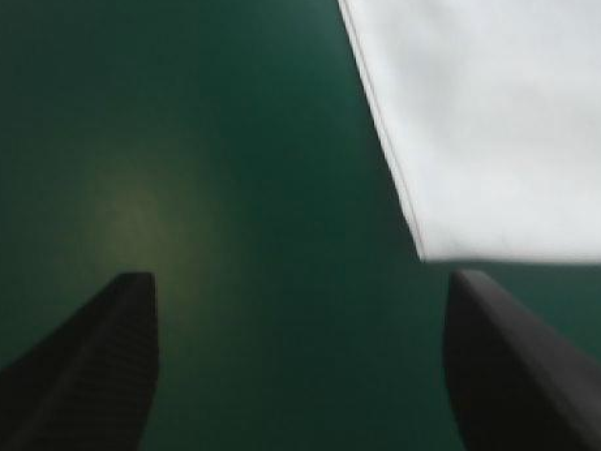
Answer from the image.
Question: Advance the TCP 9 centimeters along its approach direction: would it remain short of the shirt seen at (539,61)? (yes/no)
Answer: yes

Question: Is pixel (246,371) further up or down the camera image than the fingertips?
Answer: Pixel (246,371) is further down in the camera image.

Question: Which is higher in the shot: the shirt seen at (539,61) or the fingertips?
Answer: The shirt seen at (539,61) is higher in the shot.

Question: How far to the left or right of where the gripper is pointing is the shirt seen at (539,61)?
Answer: 8.5 centimeters right, approximately.

